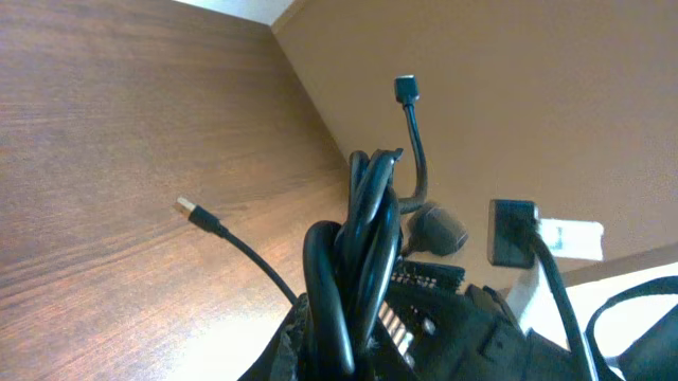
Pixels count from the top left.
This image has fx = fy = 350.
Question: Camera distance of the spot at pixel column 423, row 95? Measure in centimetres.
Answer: Approximately 75.6 centimetres.

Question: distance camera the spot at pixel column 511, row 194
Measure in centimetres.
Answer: Approximately 71.3 centimetres.

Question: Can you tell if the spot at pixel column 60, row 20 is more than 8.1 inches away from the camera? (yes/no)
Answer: Yes

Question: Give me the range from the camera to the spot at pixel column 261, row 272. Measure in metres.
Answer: Roughly 0.519 metres.

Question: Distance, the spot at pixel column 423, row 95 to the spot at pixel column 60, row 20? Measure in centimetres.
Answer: Roughly 63.3 centimetres in a straight line.

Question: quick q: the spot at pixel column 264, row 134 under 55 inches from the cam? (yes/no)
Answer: Yes

